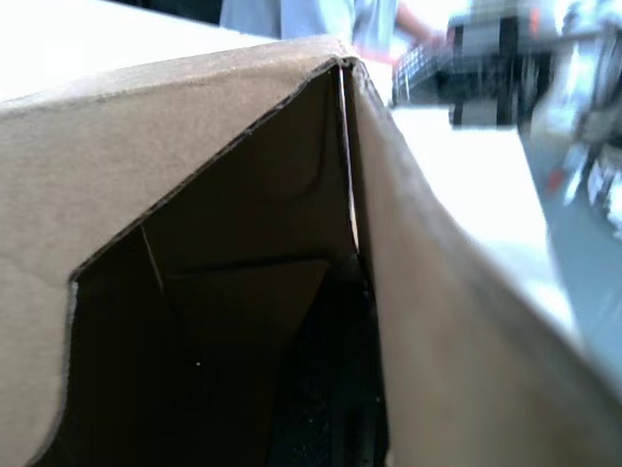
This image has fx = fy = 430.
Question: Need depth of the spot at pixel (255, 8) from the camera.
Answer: 82.5 cm.

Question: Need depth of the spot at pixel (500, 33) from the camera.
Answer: 18.0 cm.

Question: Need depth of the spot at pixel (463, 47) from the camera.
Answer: 18.4 cm.

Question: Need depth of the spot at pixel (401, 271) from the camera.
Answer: 5.8 cm.

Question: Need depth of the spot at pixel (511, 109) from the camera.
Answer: 18.2 cm.

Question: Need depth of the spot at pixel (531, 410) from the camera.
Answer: 3.1 cm.

